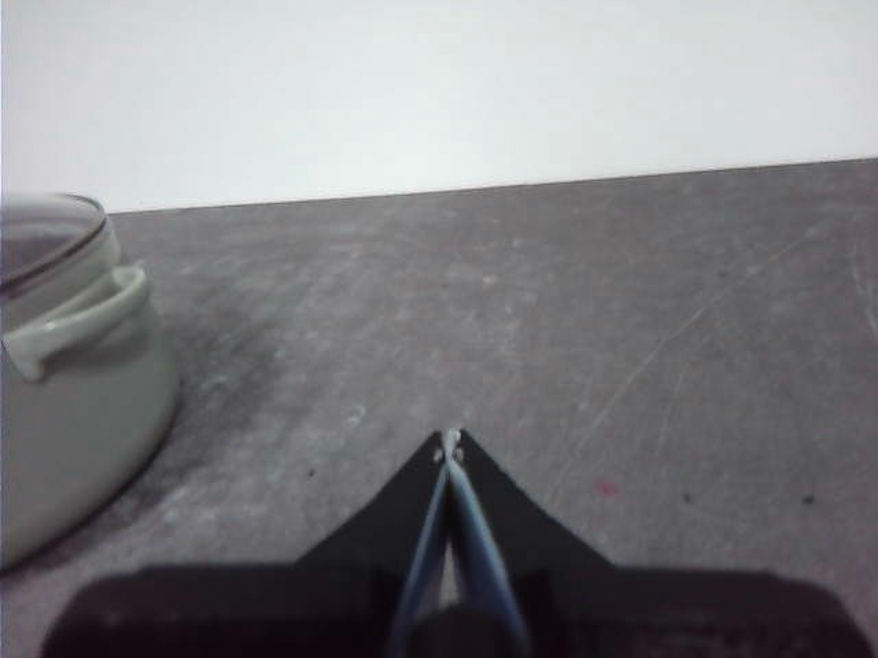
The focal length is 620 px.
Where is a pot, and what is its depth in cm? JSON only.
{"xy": [70, 384], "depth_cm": 29.3}
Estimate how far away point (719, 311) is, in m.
0.439
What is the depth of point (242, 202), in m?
0.861
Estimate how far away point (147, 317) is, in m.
0.347
